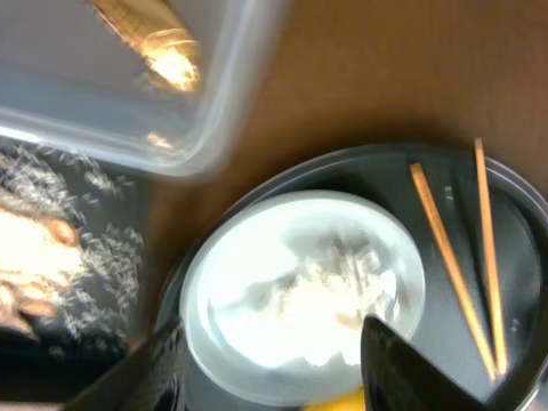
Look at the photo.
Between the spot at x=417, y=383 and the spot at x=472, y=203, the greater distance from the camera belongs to the spot at x=472, y=203.
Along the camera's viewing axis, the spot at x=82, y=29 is 9 inches out.
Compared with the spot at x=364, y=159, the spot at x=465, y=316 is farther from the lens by 2 inches.
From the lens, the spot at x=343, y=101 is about 11 inches away.
